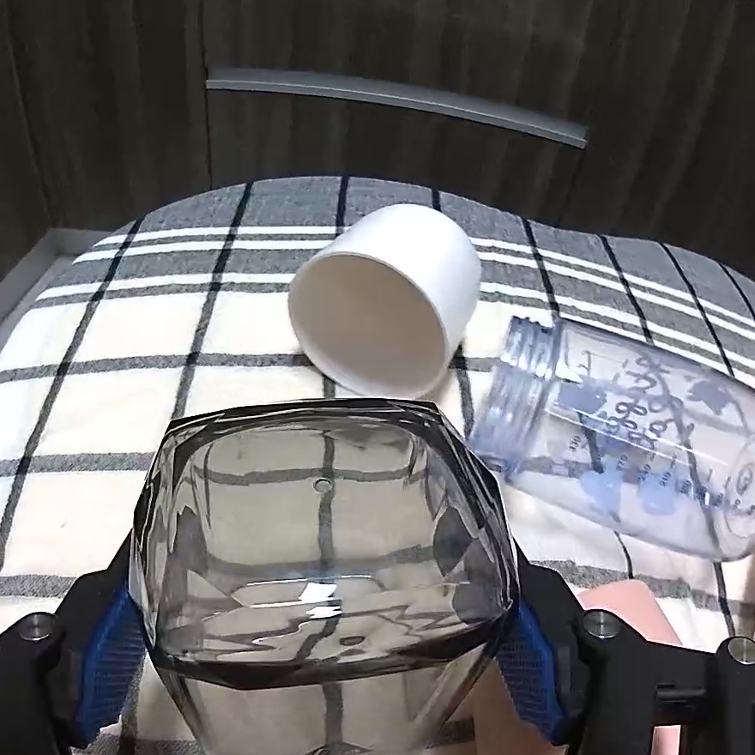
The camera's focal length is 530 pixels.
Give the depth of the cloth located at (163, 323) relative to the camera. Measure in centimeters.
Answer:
roughly 24.7cm
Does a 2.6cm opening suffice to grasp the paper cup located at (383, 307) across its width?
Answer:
nope
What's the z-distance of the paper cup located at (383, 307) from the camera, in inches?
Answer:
roughly 7.5in
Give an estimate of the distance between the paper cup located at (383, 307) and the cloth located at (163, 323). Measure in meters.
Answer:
roughly 0.113m
